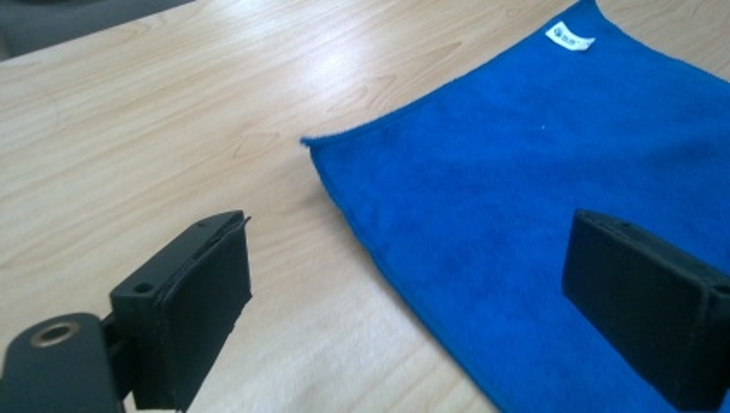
Quick one: depth of the spot at pixel (474, 61)? I need it in cm. No need to be exact. 29
What's the straight distance from the spot at pixel (536, 307) over to the spot at pixel (680, 126)? I need it in cm. No need to be exact. 18
Does the camera see the spot at pixel (429, 61) at a greater distance than the spot at pixel (424, 271)? yes
Let me know the depth of the spot at pixel (207, 269). I need it in cm. No need to be exact. 7
Give me the depth of the spot at pixel (482, 250). I need it in cm. No need to be exact. 19
camera to the spot at pixel (536, 307) distance pls
I need it in cm. No need to be exact. 18
Let me check the distance from the spot at pixel (207, 269) to the spot at pixel (474, 61). I need it in cm. No need to be exact. 28
